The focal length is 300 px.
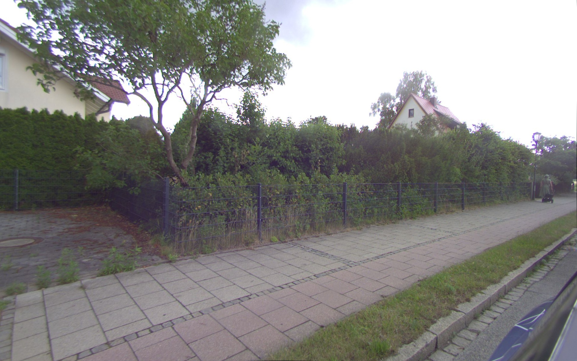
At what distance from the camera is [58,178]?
8.60 meters

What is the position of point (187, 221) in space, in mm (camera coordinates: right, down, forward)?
(-1705, 749, 5209)

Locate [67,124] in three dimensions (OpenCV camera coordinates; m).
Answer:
(-6.42, -1.48, 8.82)

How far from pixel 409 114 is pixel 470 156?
1736 centimetres

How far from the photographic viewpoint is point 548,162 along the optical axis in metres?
24.4

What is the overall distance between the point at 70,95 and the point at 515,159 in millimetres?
22441

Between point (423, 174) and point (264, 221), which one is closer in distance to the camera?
point (264, 221)

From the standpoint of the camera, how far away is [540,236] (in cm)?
684

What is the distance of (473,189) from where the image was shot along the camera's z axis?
1346cm

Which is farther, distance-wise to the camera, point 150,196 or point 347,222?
point 347,222

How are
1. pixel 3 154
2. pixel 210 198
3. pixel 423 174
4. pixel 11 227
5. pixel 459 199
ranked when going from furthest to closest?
pixel 459 199 → pixel 423 174 → pixel 3 154 → pixel 11 227 → pixel 210 198

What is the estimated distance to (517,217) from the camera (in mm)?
9943

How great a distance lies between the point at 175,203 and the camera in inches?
185

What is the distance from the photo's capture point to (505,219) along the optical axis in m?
9.41

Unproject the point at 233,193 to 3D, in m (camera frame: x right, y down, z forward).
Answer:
(-0.99, 0.31, 5.78)

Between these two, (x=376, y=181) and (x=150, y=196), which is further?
(x=376, y=181)

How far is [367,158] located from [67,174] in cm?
919

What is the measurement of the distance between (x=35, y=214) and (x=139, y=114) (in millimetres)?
3372

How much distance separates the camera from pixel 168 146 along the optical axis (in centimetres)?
701

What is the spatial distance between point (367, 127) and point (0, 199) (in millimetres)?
10678

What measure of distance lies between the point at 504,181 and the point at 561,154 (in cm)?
1381

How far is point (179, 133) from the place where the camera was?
7064 mm

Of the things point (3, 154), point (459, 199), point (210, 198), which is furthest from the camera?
point (459, 199)
